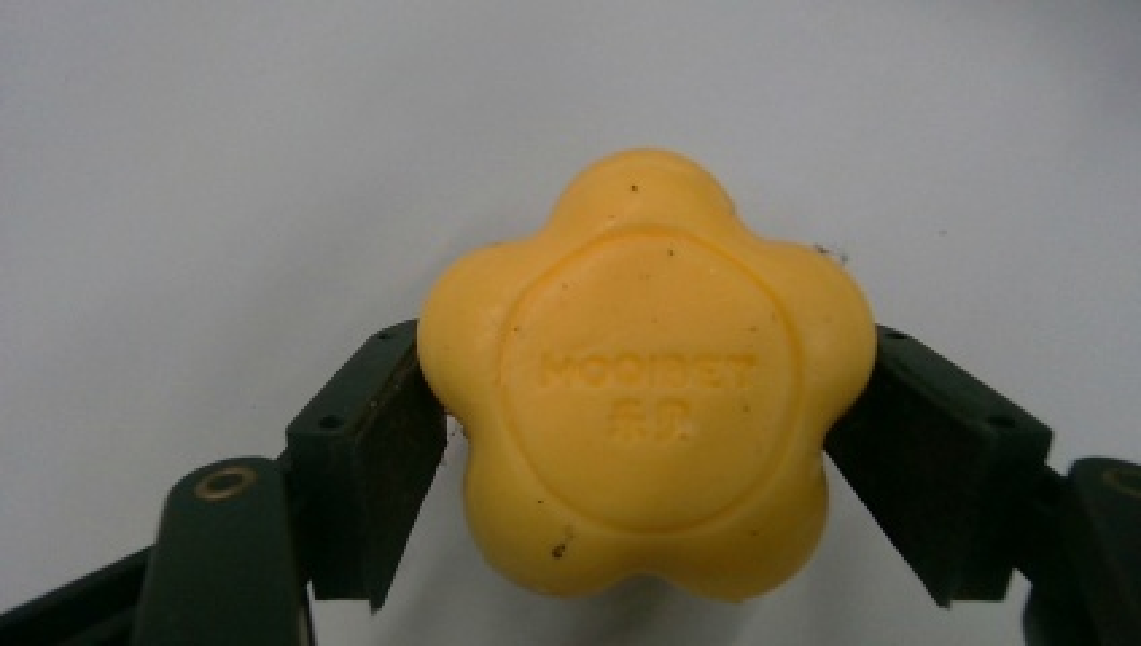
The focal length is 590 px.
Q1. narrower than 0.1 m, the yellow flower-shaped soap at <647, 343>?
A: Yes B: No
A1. A

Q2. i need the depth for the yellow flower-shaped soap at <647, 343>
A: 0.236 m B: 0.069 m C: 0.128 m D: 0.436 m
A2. B

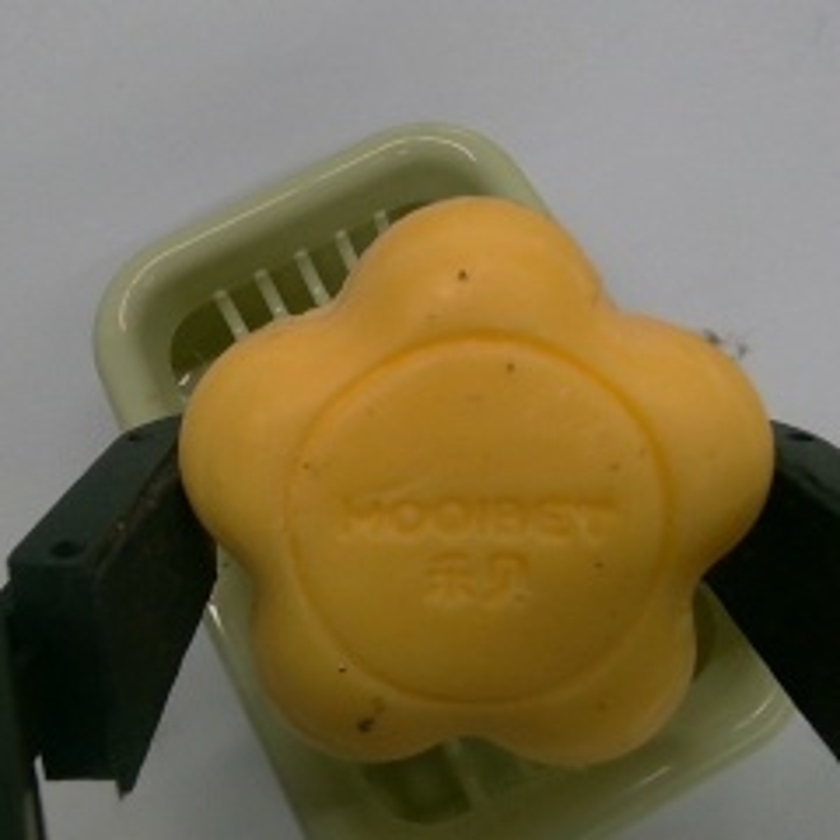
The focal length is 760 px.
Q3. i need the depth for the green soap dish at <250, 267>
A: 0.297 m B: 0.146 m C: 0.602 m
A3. B

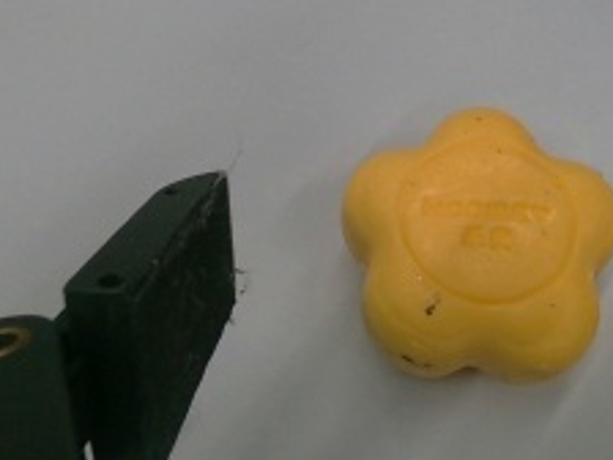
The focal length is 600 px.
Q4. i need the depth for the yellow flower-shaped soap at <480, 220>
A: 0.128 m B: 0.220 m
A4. A

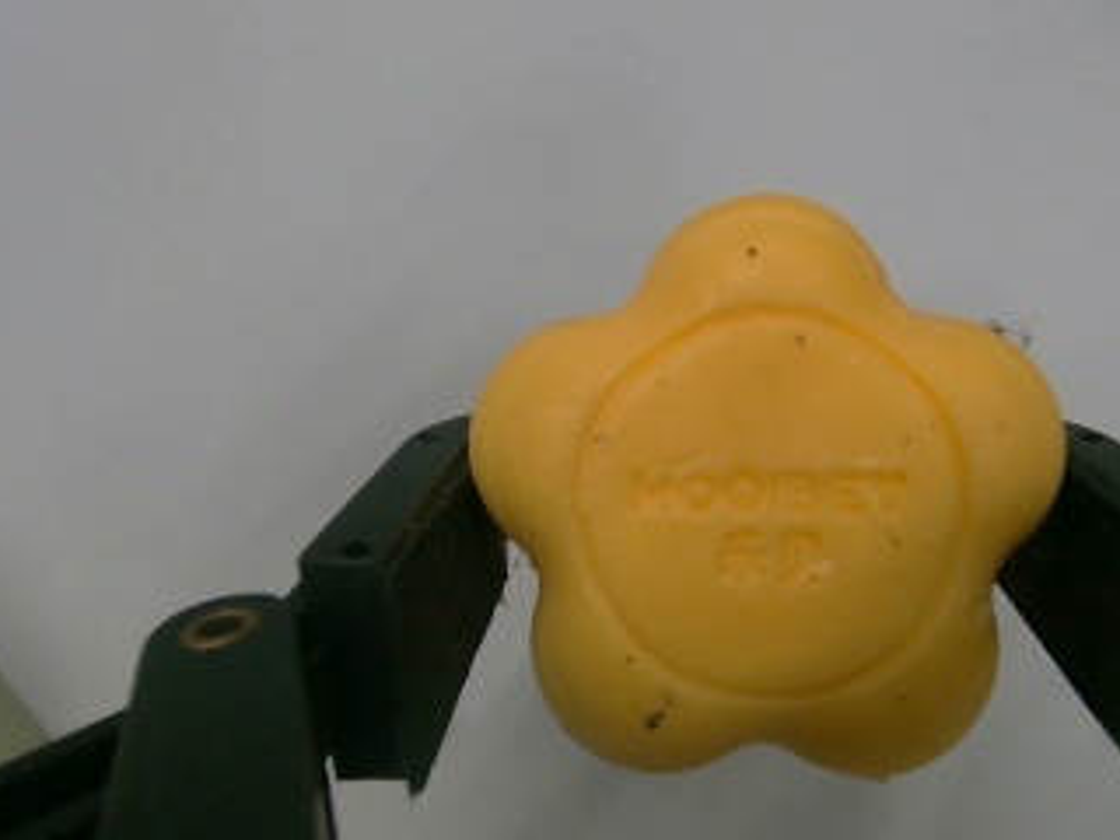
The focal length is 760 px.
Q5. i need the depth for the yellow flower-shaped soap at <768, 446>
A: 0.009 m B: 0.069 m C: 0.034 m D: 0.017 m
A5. B

